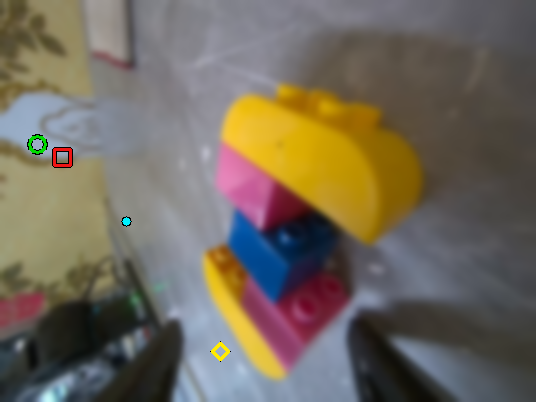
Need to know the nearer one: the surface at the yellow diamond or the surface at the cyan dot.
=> That would be the surface at the yellow diamond.
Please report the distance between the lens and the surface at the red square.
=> Its depth is about 474 mm.
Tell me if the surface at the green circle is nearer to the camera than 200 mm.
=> no
